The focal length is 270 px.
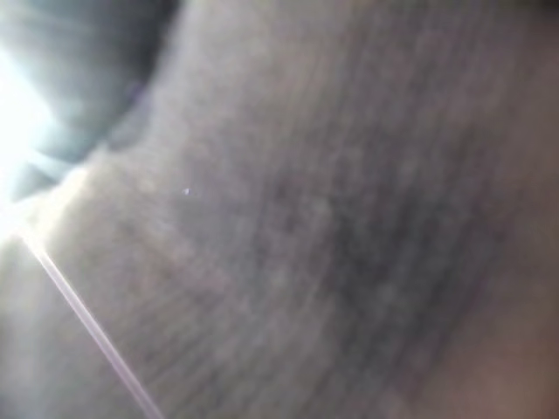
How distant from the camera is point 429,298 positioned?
2.12 inches

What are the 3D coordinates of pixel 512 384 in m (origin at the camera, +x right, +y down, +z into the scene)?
(0.044, 0.029, 0.049)

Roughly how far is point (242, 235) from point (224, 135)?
0.026m

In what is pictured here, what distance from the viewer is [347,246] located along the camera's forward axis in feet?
0.201

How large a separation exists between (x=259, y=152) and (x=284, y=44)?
2.7 centimetres

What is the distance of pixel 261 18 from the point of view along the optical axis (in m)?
0.071

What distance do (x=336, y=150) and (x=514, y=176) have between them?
0.116 feet

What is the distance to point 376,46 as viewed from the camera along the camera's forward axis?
6.1 centimetres

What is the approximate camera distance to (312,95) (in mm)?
64

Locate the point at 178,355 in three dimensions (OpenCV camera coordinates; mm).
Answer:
(-22, 33, 69)

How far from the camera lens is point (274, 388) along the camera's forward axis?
0.199 ft

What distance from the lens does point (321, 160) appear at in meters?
0.064

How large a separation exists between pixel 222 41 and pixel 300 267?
6.1cm

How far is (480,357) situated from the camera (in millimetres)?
50

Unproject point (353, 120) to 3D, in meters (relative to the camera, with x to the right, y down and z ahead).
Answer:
(0.020, -0.023, 0.063)

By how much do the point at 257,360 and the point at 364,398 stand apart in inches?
0.91

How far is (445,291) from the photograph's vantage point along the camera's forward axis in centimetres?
5.3
